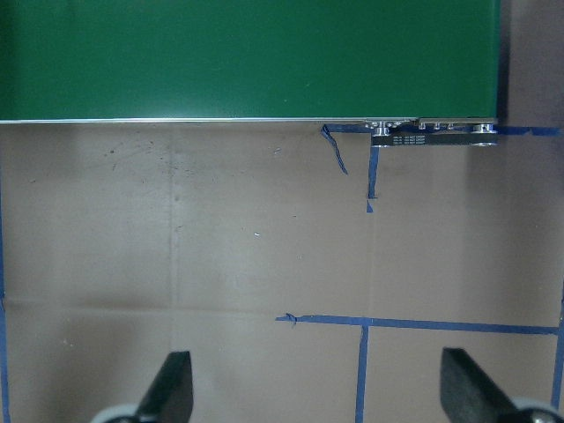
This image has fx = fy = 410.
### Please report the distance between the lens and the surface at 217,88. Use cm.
43.4 cm.

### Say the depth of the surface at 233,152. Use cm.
51.0 cm.

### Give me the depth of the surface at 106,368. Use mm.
552 mm.

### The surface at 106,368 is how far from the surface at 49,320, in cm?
10.1 cm.

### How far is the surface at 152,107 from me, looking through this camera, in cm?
44.1 cm.

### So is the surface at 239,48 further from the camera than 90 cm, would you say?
No.

